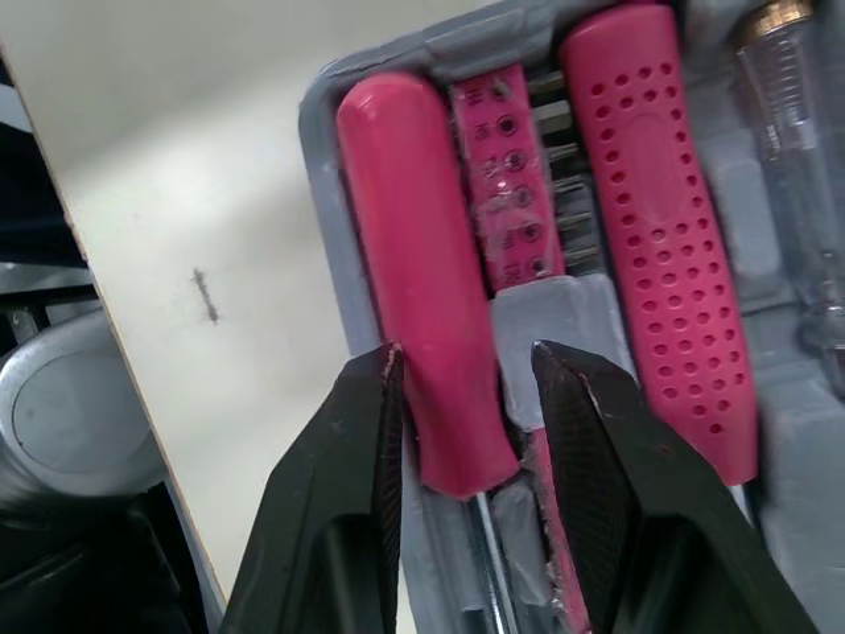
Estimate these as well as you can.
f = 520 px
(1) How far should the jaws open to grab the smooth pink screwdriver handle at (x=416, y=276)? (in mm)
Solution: Close to 24 mm.
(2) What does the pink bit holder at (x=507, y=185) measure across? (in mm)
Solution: 17 mm, roughly.
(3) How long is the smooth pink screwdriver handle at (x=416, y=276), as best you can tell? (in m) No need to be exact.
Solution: Roughly 0.09 m at its longest.
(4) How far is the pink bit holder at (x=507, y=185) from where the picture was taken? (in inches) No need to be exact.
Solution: Roughly 4 in.
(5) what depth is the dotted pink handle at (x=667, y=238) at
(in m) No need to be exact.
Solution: 0.11 m.
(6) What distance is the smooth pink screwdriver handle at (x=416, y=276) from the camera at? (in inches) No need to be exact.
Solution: The camera is 4 in from the smooth pink screwdriver handle at (x=416, y=276).
